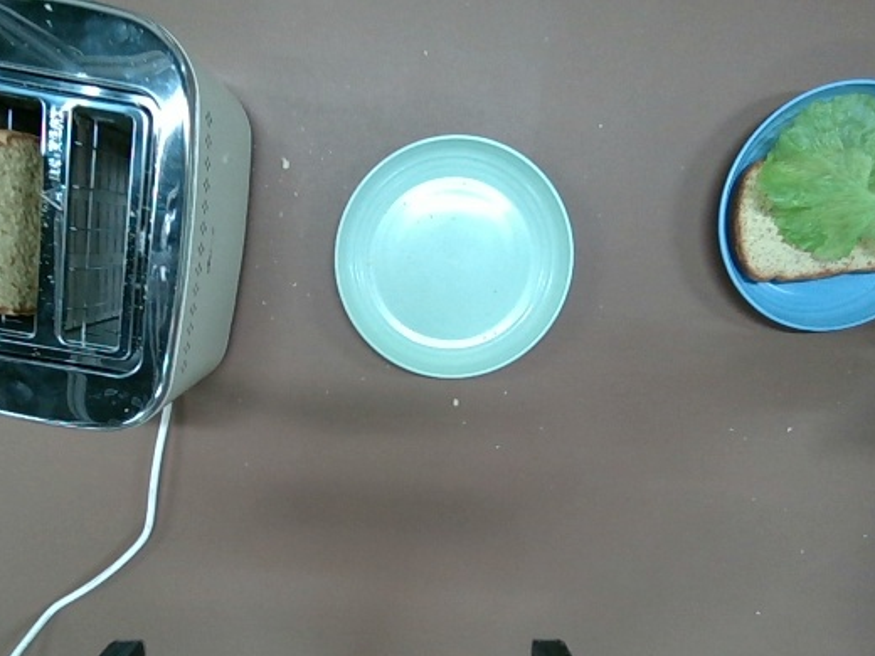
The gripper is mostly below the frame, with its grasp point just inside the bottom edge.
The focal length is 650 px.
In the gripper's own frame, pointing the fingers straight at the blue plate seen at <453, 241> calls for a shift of 7.0 cm to the right and 16.9 cm up.
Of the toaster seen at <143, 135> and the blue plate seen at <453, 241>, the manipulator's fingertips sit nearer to the toaster.
